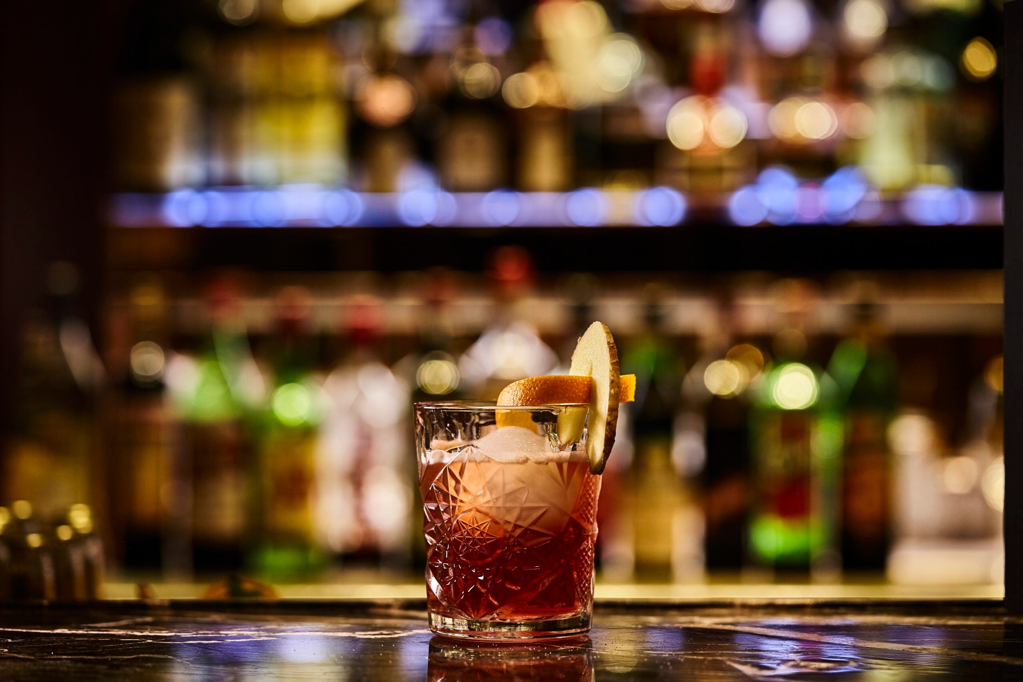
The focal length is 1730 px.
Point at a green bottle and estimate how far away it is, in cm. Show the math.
Position in the image: (866, 442)
Opposite edges: (864, 303), (866, 571)
Size in pixels = sqrt((866 - 864)^2 + (571 - 303)^2) = 268 px
Actual size: about 25.2 cm
Depth = focal length * actual size / size in pixels = 1730 * 25.2 / 268 = 162.7 cm
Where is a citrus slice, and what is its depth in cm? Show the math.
Position in the image: (601, 392)
Opposite edges: (598, 322), (598, 472)
Size in pixels = 472 - 322 = 150 px
Actual size: about 7.1 cm
Depth = focal length * actual size / size in pixels = 1730 * 7.1 / 150 = 81.9 cm
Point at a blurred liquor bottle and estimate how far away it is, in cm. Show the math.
Position in the image: (795, 453)
Opposite edges: (795, 281), (795, 574)
Size in pixels = 574 - 281 = 293 px
Actual size: about 27.4 cm
Depth = focal length * actual size / size in pixels = 1730 * 27.4 / 293 = 161.8 cm
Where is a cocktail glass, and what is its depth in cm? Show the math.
Position in the image: (505, 519)
Opposite edges: (491, 405), (522, 638)
Size in pixels = sqrt((522 - 491)^2 + (638 - 405)^2) = 235 px
Actual size: about 11.3 cm
Depth = focal length * actual size / size in pixels = 1730 * 11.3 / 235 = 83.2 cm
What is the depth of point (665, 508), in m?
1.604
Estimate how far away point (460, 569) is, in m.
0.836
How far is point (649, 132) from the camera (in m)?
1.733
